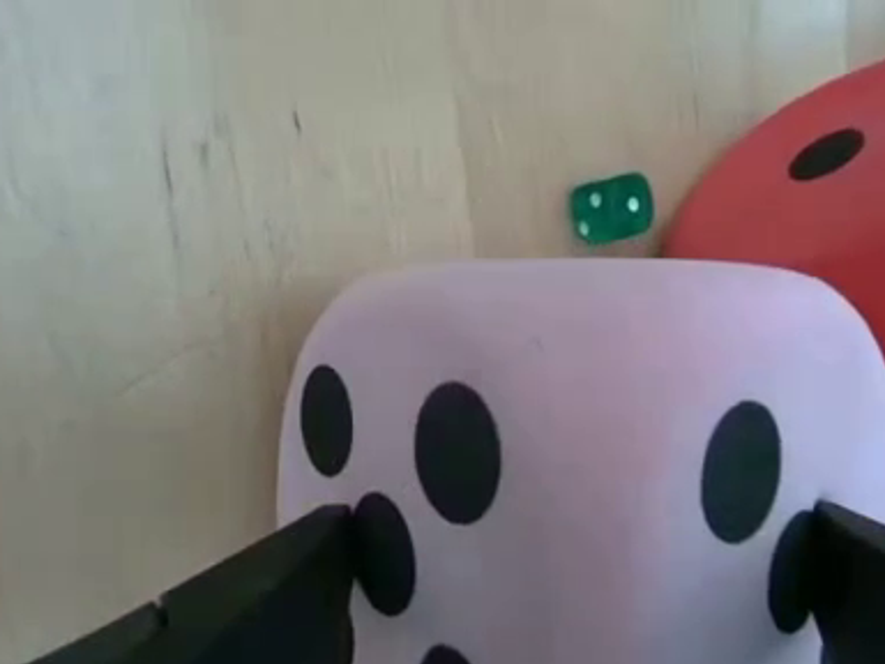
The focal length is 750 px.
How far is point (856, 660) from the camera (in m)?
0.093
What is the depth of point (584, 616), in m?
0.086
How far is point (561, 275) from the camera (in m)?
0.094
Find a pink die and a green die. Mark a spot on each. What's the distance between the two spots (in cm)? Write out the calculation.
Pink die: at (577, 423), depth ≈ 8.5 cm
Green die: at (614, 208), depth ≈ 16.7 cm
Difference in the image plane ≈ 4.9 cm
Depth difference = 16.7 − 8.5 = 8.2 cm
Straight-line distance = √(difference in the image plane² + depth difference²) = √(4.9² + 8.2²) = 9.6 cm
